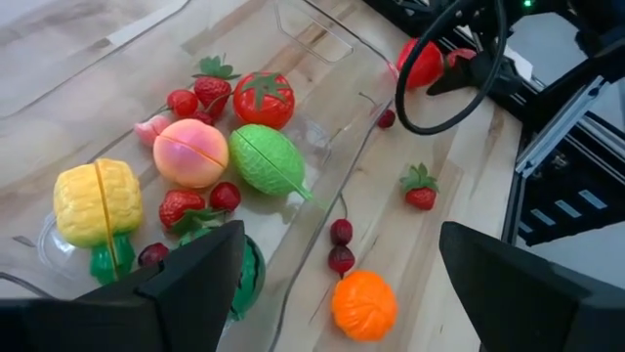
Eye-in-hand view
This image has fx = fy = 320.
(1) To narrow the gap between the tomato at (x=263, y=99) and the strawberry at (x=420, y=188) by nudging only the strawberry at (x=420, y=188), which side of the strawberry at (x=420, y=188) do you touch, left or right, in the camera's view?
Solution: Right
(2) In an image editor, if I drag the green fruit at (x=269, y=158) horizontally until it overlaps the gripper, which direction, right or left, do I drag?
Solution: Right
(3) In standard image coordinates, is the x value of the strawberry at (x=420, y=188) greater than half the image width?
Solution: Yes
